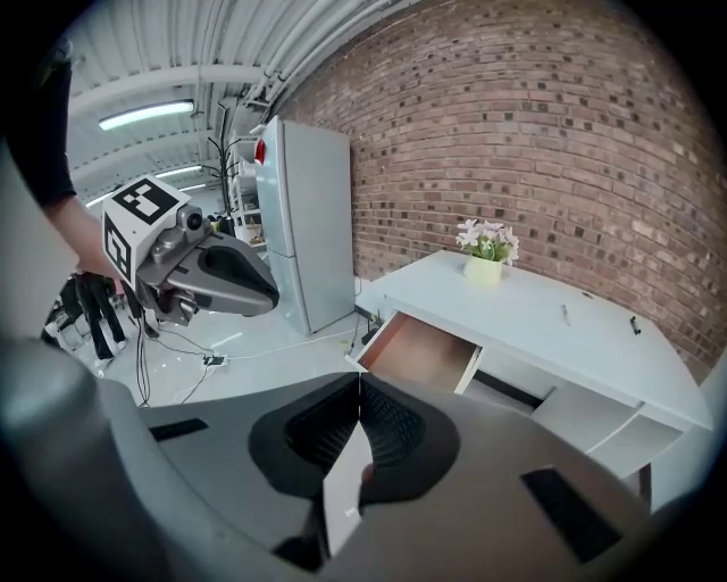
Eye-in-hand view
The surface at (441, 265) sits 67.1 cm from the camera.
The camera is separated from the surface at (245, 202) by 303.1 cm.
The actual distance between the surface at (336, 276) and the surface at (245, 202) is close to 326.8 cm.
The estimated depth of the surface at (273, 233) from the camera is 111.5 cm.
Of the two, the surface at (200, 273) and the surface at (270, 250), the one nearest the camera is the surface at (200, 273).
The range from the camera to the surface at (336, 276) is 138.8 cm.
